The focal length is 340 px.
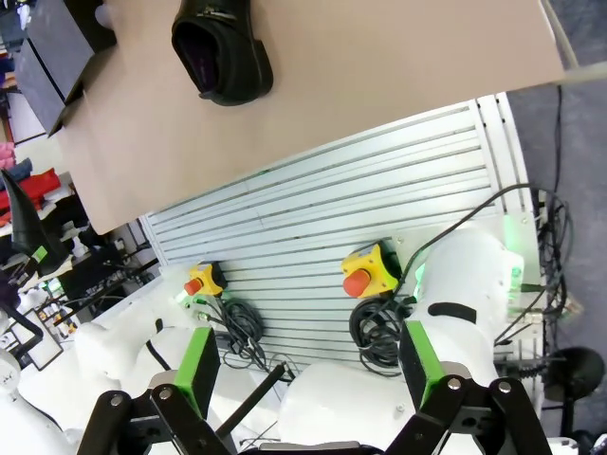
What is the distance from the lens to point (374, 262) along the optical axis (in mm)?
572

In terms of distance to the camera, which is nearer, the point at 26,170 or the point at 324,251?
the point at 324,251

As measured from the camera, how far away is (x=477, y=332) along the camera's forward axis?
1.061 feet

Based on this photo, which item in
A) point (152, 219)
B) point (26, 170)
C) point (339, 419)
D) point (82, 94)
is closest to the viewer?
point (339, 419)

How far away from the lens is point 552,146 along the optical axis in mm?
940

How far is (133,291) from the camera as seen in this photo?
3308 mm

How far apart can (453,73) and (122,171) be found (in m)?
0.71

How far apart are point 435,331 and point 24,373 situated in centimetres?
124.6

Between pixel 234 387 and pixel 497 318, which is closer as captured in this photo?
pixel 497 318

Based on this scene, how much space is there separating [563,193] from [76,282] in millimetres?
3334

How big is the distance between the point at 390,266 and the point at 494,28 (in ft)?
1.40

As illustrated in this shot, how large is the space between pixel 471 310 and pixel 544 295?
215mm

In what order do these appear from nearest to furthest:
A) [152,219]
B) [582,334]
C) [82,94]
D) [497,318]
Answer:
[497,318], [82,94], [152,219], [582,334]

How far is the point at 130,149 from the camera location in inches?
26.56

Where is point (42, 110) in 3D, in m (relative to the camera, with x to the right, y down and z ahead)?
(-0.726, -0.340, 0.714)

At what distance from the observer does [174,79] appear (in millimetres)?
519

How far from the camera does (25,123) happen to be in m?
1.58

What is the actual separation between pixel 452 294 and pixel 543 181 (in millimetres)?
944

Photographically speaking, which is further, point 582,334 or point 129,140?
point 582,334

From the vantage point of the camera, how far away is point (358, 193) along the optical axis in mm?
595

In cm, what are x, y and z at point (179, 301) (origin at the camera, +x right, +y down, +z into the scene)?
(-35.3, 19.6, 92.5)

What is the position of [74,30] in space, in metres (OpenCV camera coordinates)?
(-0.461, -0.406, 0.493)

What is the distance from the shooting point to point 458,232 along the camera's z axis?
50.4cm
